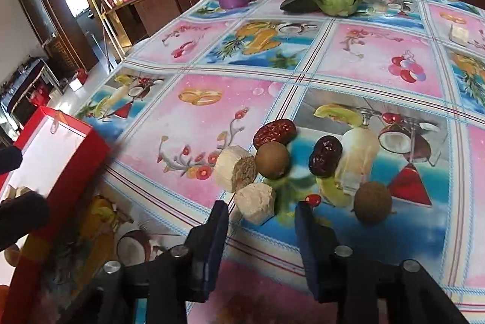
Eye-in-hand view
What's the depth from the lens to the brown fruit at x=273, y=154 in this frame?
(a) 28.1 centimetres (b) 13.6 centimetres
b
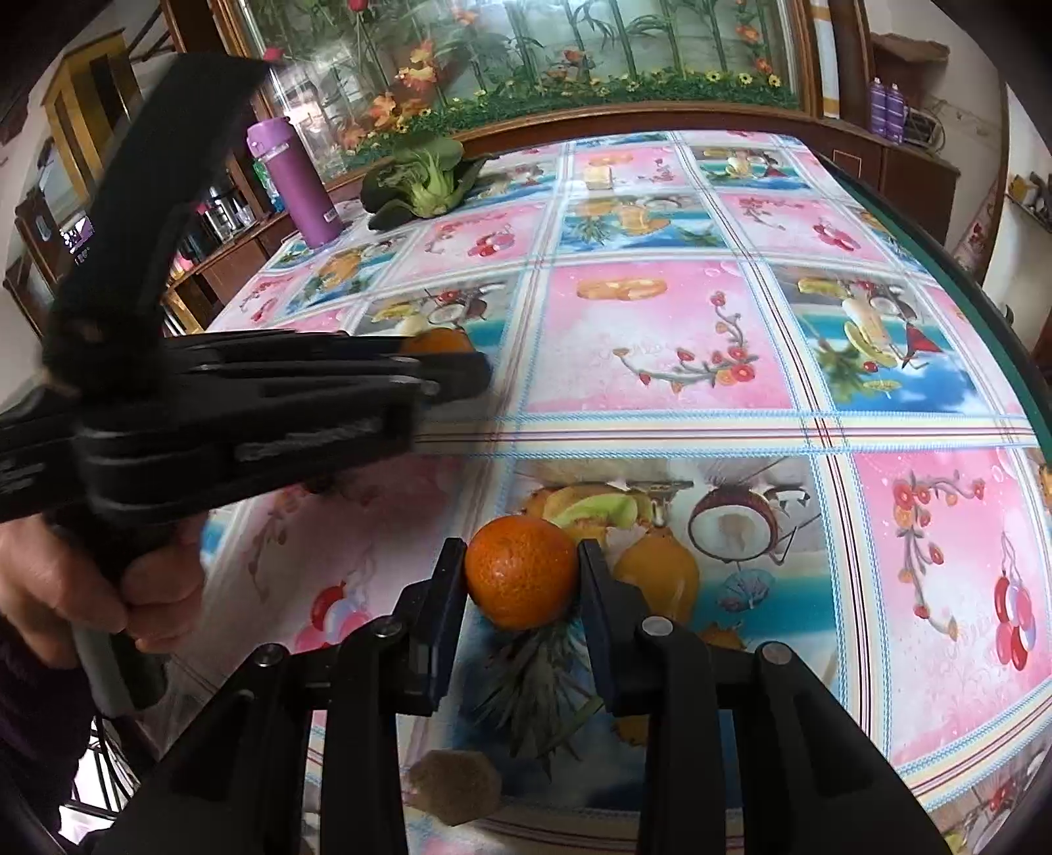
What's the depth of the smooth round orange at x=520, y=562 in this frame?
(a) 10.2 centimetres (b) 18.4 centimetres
a
